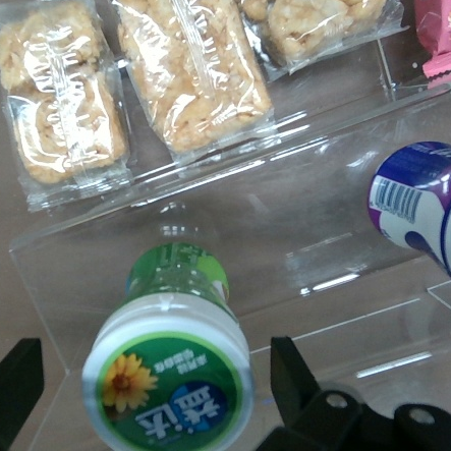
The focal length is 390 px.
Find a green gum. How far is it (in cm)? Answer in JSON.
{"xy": [167, 367], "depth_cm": 11.8}
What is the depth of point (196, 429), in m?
0.123
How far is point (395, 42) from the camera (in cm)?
25.2
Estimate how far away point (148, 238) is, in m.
0.289
